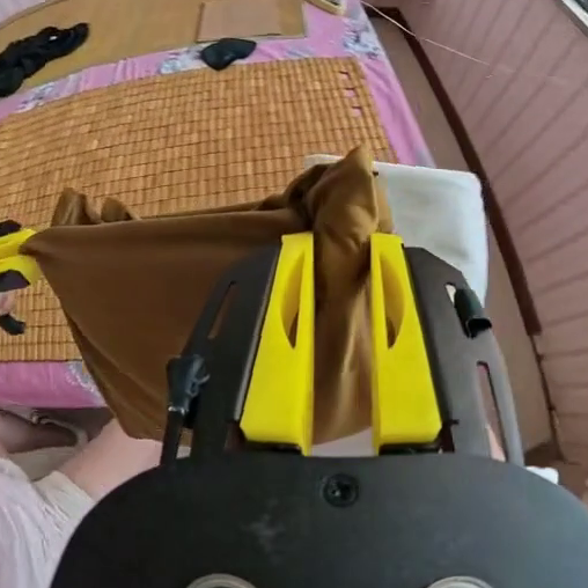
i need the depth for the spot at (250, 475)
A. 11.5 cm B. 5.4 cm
B
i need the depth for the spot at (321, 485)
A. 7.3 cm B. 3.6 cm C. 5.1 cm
C
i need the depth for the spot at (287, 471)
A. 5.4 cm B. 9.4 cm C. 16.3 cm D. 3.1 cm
A
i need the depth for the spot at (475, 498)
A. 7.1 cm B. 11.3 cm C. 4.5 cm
C
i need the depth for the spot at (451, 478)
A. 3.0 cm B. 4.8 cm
B
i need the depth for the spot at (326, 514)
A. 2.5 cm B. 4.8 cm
B
